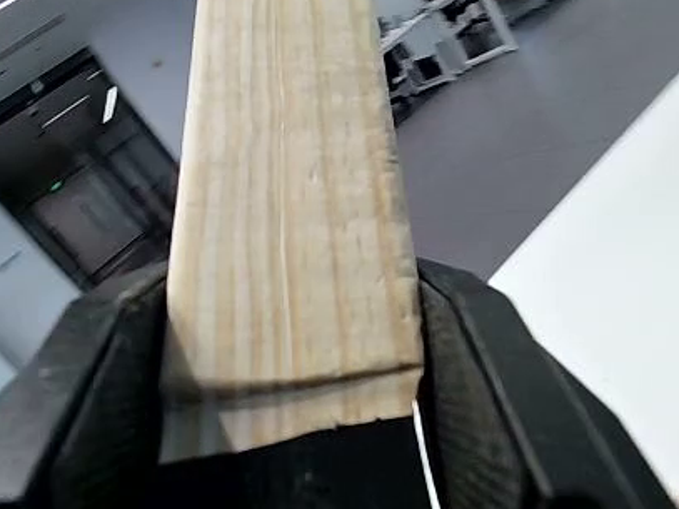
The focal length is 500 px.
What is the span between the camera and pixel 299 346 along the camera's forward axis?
0.075 meters

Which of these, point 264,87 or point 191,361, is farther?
point 264,87

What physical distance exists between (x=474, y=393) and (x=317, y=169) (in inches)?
1.90

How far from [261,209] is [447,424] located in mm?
46

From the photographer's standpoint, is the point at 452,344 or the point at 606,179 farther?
the point at 606,179

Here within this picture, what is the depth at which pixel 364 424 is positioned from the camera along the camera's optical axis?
0.074 m

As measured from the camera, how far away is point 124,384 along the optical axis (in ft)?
0.213

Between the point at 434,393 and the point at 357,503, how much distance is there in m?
0.019

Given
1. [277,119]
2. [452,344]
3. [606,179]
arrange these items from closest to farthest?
[452,344] < [277,119] < [606,179]

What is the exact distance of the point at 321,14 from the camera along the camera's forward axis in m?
0.109

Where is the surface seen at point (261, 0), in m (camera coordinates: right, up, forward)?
(-0.017, 0.055, 0.110)

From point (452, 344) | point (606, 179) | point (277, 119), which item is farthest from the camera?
point (606, 179)

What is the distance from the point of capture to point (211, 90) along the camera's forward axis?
9.9 centimetres

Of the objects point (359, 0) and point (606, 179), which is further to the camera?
point (606, 179)

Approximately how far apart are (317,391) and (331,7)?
8.2cm

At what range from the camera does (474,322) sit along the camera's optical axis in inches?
2.70

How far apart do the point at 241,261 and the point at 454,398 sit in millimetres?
39

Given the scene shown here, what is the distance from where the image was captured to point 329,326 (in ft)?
0.252

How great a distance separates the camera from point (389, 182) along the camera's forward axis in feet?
0.300

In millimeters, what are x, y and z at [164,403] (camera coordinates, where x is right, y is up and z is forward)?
(-26, -22, 74)

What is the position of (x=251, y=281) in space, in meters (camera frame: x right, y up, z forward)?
(-0.014, -0.004, 0.080)

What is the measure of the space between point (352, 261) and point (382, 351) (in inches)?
0.61

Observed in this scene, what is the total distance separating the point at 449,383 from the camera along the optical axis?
7.1 centimetres
